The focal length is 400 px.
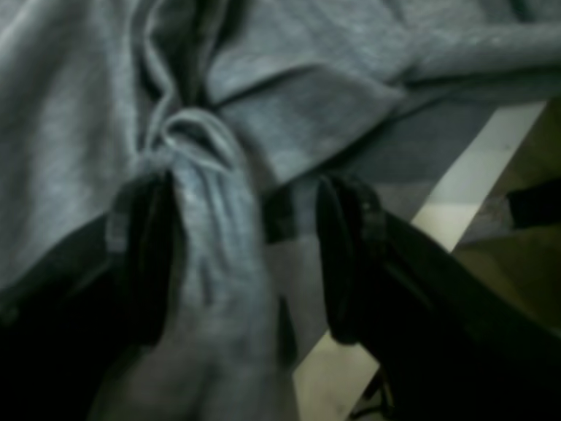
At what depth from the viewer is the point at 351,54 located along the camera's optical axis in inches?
5.38

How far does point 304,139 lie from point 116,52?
64mm

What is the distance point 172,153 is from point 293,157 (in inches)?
1.49

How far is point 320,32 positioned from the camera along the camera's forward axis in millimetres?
137

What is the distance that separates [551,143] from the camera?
1.168 meters

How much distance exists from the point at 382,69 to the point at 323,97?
23 millimetres

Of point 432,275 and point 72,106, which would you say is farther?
point 72,106

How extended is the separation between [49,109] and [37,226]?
0.115ft

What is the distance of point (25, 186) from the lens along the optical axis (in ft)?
0.363

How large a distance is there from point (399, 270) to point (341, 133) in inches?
2.67

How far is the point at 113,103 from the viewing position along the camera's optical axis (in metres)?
0.119

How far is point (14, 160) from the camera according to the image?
0.110 metres

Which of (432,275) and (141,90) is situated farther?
(141,90)

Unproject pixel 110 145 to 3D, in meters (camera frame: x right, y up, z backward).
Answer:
(-0.052, 0.020, -0.117)

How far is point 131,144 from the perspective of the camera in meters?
0.117

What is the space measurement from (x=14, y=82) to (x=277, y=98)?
0.078m

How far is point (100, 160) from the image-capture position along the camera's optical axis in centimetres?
11.6

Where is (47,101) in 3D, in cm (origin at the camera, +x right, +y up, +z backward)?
(-6.9, 3.3, -11.4)

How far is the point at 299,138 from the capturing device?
0.129m

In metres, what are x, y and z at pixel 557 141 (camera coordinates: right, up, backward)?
(0.773, 0.192, -1.176)
